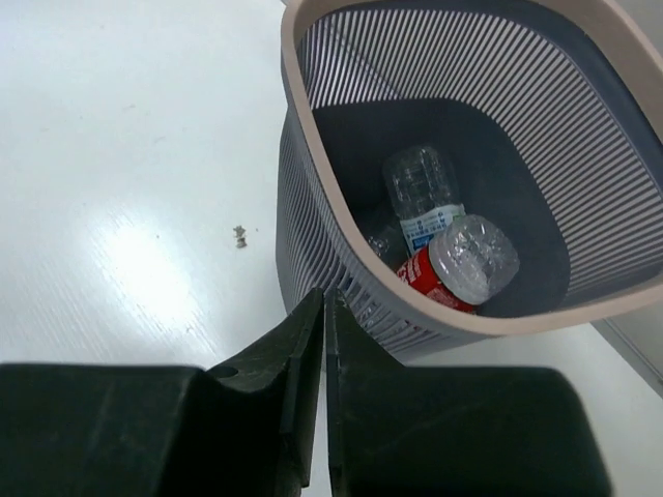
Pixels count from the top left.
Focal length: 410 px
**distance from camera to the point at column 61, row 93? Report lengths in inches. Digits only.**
20.4

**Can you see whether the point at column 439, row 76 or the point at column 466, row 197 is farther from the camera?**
point at column 466, row 197

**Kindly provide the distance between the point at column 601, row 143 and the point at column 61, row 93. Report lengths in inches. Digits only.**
24.0

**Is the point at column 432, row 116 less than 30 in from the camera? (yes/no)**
yes

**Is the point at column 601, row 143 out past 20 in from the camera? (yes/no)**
no

